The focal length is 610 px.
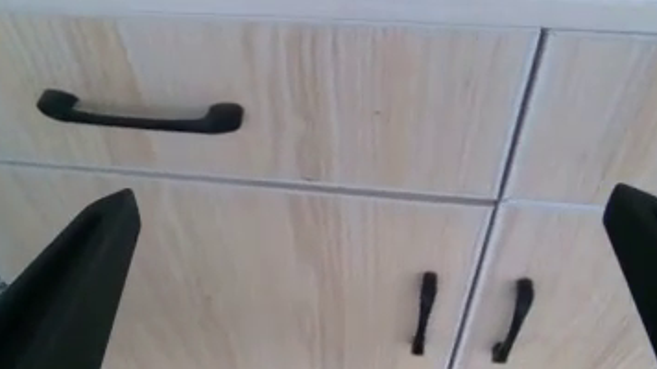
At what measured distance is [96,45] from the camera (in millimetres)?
350

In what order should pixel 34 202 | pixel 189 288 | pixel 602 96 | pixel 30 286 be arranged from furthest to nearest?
pixel 189 288
pixel 34 202
pixel 602 96
pixel 30 286

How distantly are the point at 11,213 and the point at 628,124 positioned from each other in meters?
0.456

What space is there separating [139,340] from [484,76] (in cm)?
51.0

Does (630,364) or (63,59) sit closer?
(63,59)

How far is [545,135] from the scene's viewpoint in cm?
35.5

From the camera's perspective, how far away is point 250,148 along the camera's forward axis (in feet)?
1.308

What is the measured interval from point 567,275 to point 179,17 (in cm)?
33.2

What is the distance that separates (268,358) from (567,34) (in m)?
0.482

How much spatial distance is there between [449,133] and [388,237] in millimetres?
115

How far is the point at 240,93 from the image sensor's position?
1.189ft

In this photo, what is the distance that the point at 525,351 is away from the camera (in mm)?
567

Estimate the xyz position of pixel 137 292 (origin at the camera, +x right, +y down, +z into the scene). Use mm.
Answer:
(-182, 104, 579)

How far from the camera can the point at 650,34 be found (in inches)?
11.73

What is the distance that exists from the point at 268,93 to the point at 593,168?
0.200m

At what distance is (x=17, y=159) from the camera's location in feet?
1.454

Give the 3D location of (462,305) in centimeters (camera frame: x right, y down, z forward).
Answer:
(11.5, 10.3, 51.2)

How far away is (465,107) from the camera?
348 mm

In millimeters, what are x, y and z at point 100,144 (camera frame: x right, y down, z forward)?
(-153, -26, 417)

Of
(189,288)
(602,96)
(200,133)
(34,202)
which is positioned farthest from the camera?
(189,288)

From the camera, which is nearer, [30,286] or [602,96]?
[30,286]

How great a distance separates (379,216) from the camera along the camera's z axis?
43.4cm

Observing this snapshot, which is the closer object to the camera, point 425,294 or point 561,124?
point 561,124
